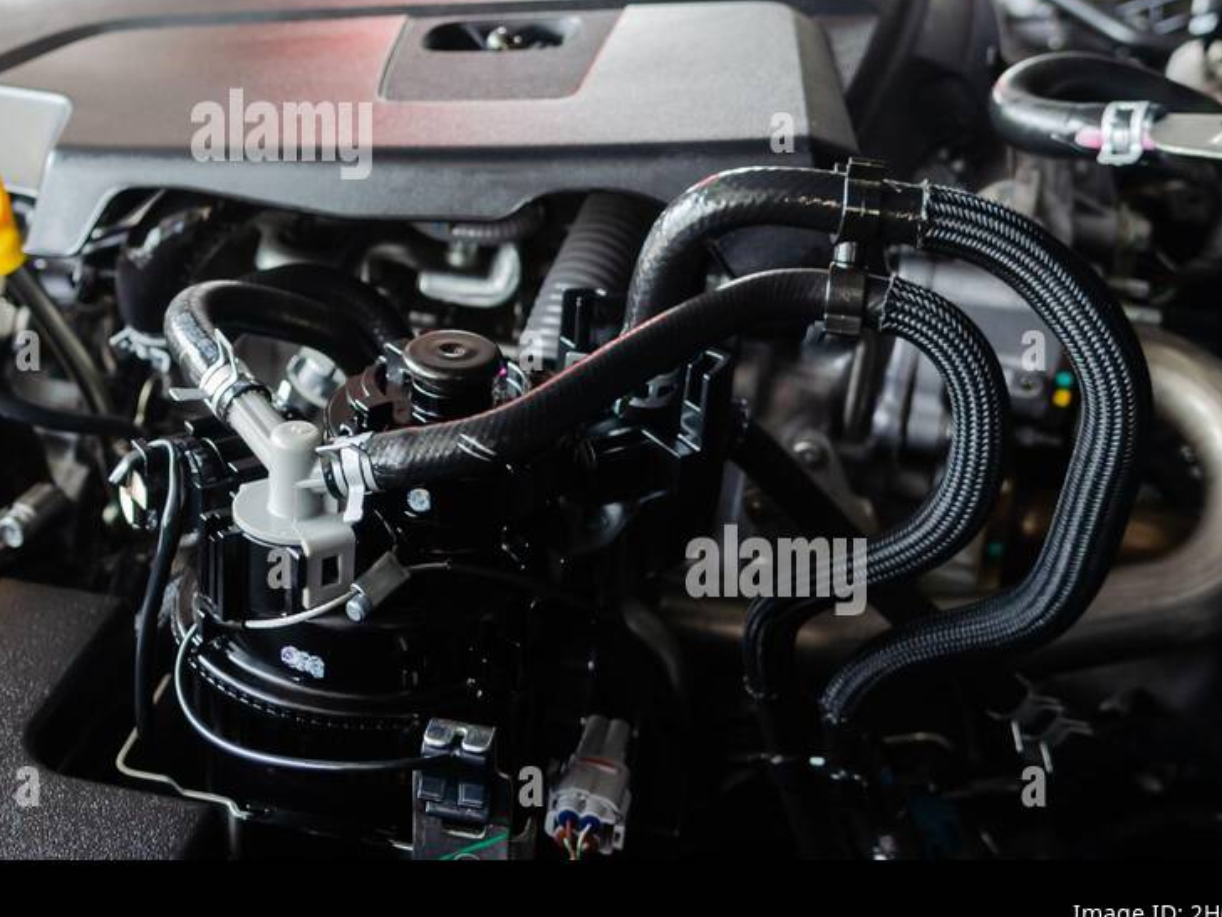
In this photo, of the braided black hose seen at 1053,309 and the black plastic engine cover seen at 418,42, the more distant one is the black plastic engine cover.
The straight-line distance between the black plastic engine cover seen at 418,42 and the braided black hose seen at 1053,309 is 31.0 cm.
